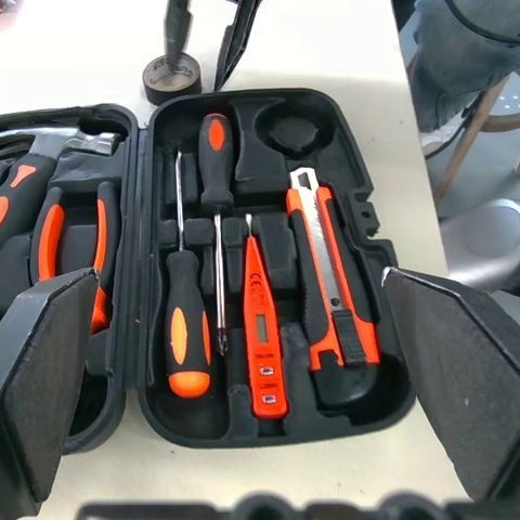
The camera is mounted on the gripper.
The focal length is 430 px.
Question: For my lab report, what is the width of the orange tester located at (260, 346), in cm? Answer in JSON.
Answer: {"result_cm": 1.8}

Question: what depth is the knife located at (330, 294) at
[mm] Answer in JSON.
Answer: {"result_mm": 234}

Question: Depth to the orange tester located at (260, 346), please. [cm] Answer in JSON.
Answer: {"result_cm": 21.7}

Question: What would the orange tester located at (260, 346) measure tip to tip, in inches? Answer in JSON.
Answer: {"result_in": 4.0}

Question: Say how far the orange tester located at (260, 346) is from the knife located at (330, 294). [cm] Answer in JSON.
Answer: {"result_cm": 5.1}

